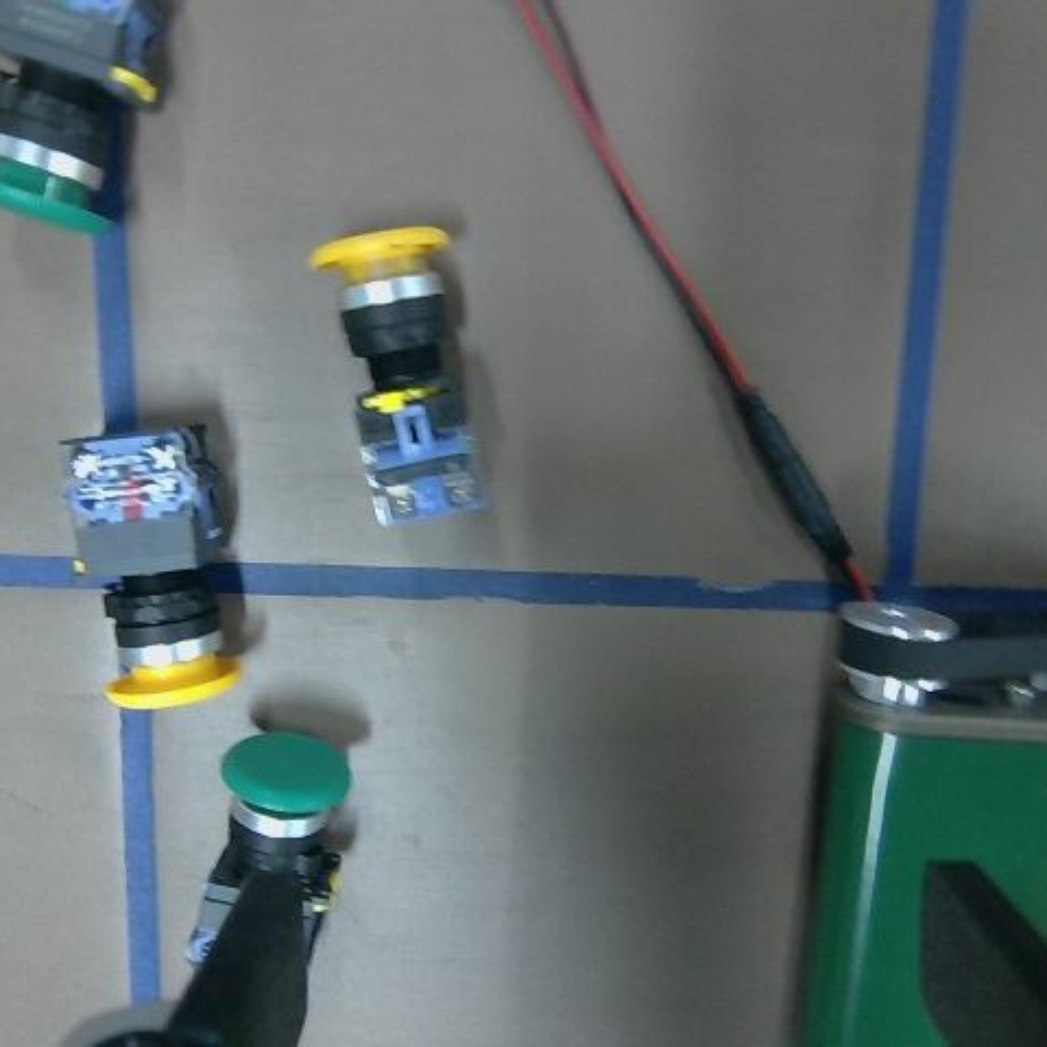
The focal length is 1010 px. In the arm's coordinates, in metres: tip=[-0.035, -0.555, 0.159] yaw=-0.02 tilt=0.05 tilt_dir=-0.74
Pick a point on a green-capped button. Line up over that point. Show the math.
Green-capped button: at (289, 775)
Where the gripper would land: (549, 635)
Gap right in the picture ≈ -0.078 m
Gap up in the picture ≈ -0.035 m
Picture right, in the arm's axes = (cos(yaw), sin(yaw)) = (cos(-0.02), sin(-0.02)) = (1.000, -0.020)
Picture up, in the arm's axes = (-sin(yaw), cos(yaw)) = (0.020, 1.000)
Move = gap right × picture right + gap up × picture up = -0.078 × (1.000, -0.020) + (-0.035) × (0.020, 1.000) = (-0.079, -0.033) m
Target = tip + move = (-0.035, -0.555) + (-0.079, -0.033) = (-0.114, -0.588) m
Distance to move = √((-0.079)² + (-0.033)²) = 0.086 m
Already lined up (within 0.02 m)? 0.086 ≥ 0.02, so no
